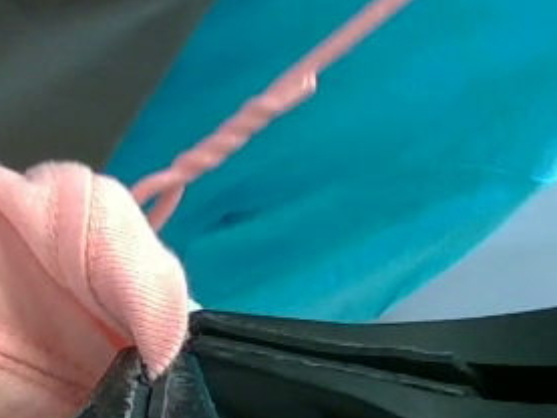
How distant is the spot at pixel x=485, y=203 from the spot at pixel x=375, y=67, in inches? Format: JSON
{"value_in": 3}
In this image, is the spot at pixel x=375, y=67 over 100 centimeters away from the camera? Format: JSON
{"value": false}
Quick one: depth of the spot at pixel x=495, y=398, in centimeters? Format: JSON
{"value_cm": 19}
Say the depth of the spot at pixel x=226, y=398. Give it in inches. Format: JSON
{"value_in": 7}
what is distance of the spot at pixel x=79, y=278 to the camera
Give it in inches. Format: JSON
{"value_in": 6}
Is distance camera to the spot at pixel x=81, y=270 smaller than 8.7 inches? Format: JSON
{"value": true}
